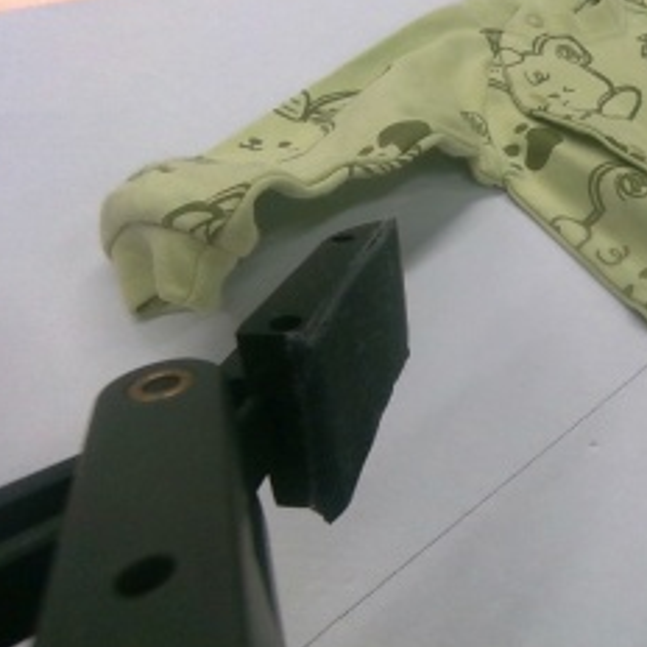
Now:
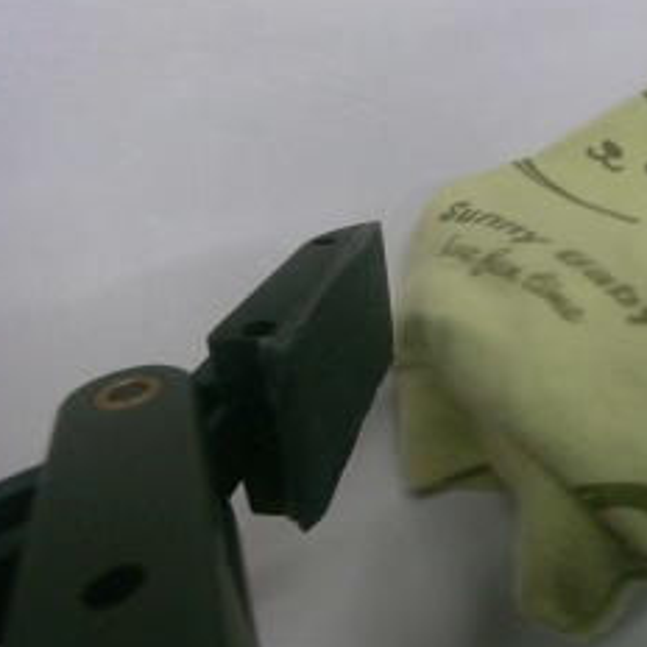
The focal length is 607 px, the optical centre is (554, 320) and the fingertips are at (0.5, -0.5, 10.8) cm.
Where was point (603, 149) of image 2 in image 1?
[249, 141]
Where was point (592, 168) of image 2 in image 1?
[243, 151]
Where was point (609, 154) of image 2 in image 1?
[253, 143]
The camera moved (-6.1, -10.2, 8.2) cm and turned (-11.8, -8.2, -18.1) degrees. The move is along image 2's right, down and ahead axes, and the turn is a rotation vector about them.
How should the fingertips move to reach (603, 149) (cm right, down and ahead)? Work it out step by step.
Same point in image 1: (249, 141)
Lens distortion: small
Corrected for the turn = (249, 141) rotated by (11.8, 8.2, 18.1) degrees = (418, -69)
Shift in y = -69 - 149 = -218 px
Pixels from centre = -69 - 320 = -389 px
Depth = (focal length · move down - pixels from centre · move ahead) / shift = (607 · (-10.2) - (-389) · 8.2) / (-218) = (-6191.4 - (-3189.8)) / (-218) = -3001.6 / (-218) = 13.8 cm
Right of the camera = (x - centre x) · depth / focal length = (603 - 554) · 13.8 / 607 = 1.1 cm
Down from the camera = (y - centre y) · depth / focal length = (149 - 320) · 13.8 / 607 = -3.9 cm
From the fingertips = (right, down, depth) - fingertips = (1.1, -3.9, 13.8) - (0.5, -0.5, 10.8) = (0.6, -3.4, 3.0) cm
Is that point where the fingertips would close? no
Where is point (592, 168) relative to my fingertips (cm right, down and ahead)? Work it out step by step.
Same point in image 1: (243, 151)
Lens distortion: small
Corrected for the turn = (243, 151) rotated by (11.8, 8.2, 18.1) degrees = (409, -60)
Shift in y = -60 - 168 = -228 px
Pixels from centre = -60 - 320 = -380 px
Depth = (focal length · move down - pixels from centre · move ahead) / shift = (607 · (-10.2) - (-380) · 8.2) / (-228) = (-6191.4 - (-3116)) / (-228) = -3075.4 / (-228) = 13.5 cm
Right of the camera = (x - centre x) · depth / focal length = (592 - 554) · 13.5 / 607 = 0.8 cm
Down from the camera = (y - centre y) · depth / focal length = (168 - 320) · 13.5 / 607 = -3.4 cm
From the fingertips = (right, down, depth) - fingertips = (0.8, -3.4, 13.5) - (0.5, -0.5, 10.8) = (0.3, -2.9, 2.7) cm
Is that point where the fingertips would close? no
